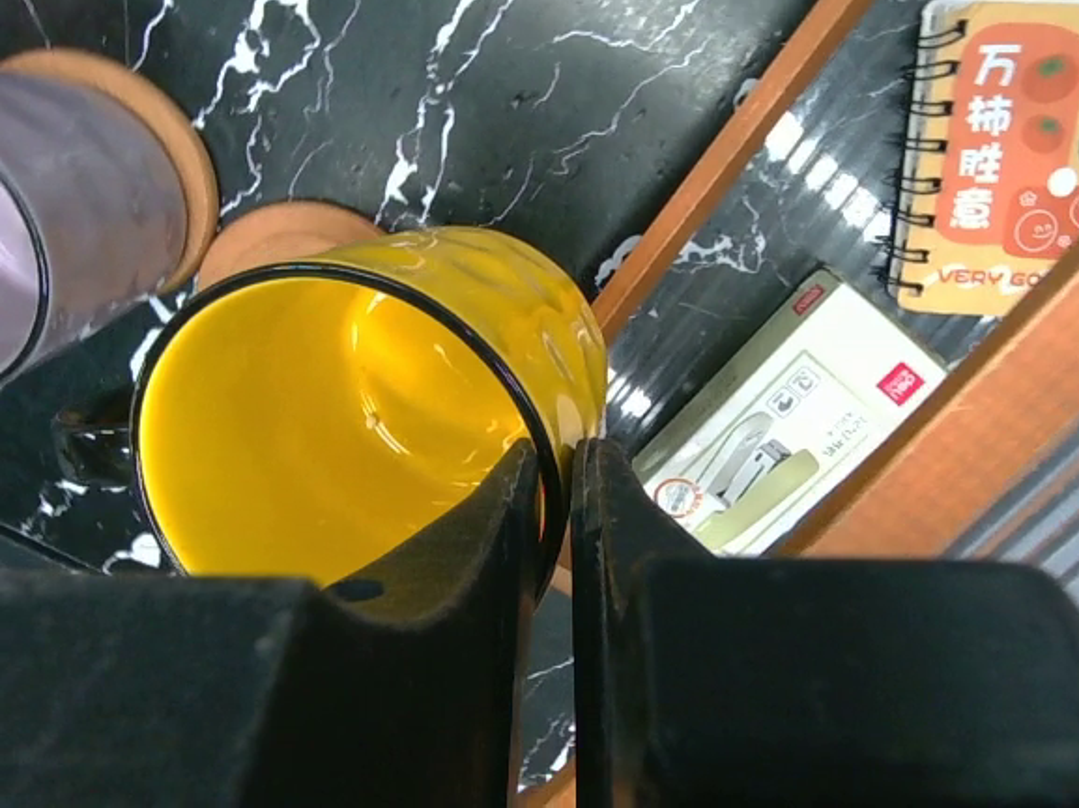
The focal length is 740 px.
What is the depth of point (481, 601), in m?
0.068
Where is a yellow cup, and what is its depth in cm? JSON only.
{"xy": [330, 397], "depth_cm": 18.5}
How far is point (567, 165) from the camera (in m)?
0.271
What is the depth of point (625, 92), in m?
0.261
